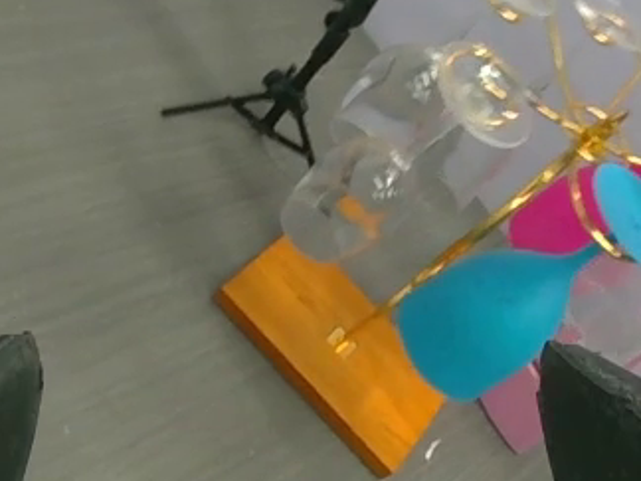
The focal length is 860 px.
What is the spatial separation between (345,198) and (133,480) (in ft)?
0.827

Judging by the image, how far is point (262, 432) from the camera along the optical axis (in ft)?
2.259

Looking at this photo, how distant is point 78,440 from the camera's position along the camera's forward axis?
0.601m

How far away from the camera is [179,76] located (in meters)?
0.847

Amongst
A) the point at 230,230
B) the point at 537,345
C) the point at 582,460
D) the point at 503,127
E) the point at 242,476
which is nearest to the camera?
the point at 582,460

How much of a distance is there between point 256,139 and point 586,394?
2.483ft

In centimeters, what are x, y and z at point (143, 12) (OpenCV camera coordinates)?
(-18.1, -23.2, 86.7)

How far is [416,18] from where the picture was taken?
106.4cm

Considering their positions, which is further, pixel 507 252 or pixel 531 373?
pixel 531 373

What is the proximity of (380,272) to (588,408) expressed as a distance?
2.428 ft

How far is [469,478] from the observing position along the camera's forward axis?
78.2 centimetres

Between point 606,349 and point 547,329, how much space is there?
18.5cm

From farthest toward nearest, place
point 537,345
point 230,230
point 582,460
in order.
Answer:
point 230,230 → point 537,345 → point 582,460

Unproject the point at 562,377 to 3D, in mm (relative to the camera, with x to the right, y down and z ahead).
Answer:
(37, 21, 133)

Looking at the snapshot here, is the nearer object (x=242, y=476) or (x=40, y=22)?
(x=242, y=476)

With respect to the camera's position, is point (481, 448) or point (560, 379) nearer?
point (560, 379)

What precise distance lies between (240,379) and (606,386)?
0.605 meters

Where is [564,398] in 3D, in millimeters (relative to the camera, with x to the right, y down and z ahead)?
(37, 24, 131)

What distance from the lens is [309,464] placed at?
2.283 ft

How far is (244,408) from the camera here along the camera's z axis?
0.690 metres

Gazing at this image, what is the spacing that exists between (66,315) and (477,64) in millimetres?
357

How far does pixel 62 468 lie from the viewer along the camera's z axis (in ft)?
1.917

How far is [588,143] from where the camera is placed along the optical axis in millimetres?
553
